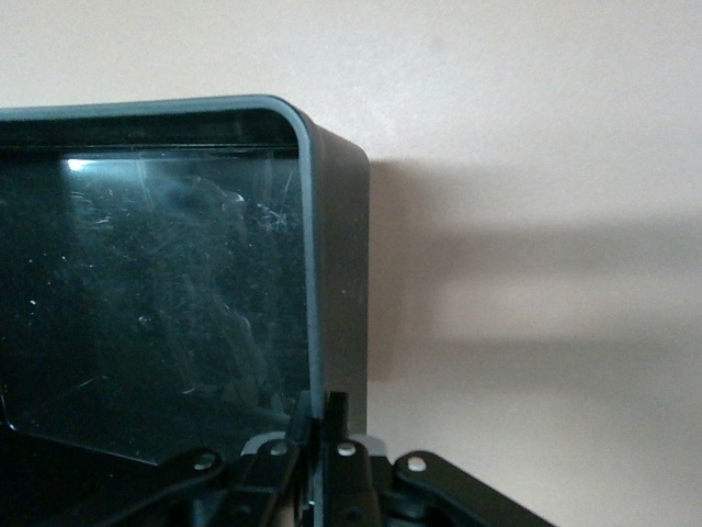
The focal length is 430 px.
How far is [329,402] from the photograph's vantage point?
0.147 meters

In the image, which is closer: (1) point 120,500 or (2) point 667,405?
(1) point 120,500

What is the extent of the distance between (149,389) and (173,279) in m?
0.083

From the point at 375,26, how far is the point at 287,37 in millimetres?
55

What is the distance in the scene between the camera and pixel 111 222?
258 mm

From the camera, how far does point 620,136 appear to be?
22.1 centimetres

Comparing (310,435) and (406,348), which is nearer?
(310,435)

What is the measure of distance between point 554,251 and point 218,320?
20.4 centimetres

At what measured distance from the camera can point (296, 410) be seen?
14.3 cm

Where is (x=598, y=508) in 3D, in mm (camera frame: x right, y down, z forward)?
(154, 154, 265)

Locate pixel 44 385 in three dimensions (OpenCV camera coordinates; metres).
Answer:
(-0.217, 0.085, 0.295)

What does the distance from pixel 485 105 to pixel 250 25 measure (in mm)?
154

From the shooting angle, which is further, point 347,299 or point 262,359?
point 262,359

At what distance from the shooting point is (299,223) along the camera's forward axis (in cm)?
23.7

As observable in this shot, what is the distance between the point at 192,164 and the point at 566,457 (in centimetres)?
28.8

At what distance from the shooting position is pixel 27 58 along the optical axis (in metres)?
0.317

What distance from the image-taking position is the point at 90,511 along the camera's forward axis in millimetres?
93

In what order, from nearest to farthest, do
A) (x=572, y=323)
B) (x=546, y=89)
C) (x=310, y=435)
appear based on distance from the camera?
(x=310, y=435) < (x=546, y=89) < (x=572, y=323)

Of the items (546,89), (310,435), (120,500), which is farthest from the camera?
(546,89)

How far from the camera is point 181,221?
0.250 metres

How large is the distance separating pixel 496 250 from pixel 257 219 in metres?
0.141

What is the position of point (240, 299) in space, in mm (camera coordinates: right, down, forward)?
(-68, 21, 257)

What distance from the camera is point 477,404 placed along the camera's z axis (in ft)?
0.897
